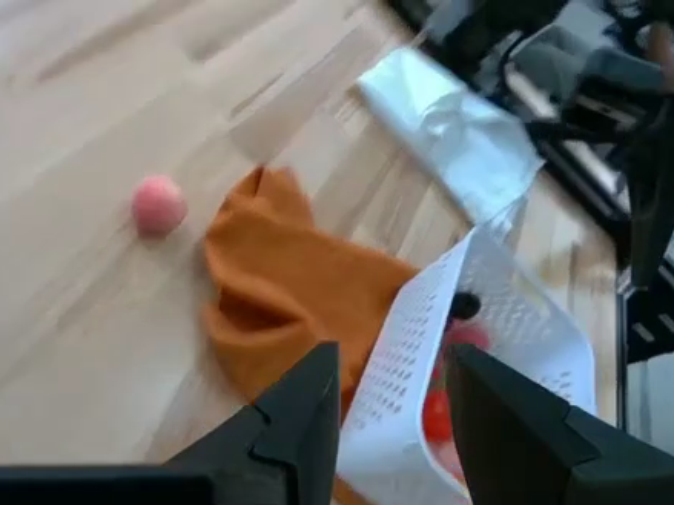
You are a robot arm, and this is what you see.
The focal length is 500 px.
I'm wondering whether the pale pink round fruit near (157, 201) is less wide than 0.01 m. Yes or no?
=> No.
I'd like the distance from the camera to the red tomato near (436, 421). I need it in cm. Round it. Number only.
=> 32
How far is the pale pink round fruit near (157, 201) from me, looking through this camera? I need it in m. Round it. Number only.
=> 0.29
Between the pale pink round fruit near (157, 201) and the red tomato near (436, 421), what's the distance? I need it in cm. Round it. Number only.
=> 22
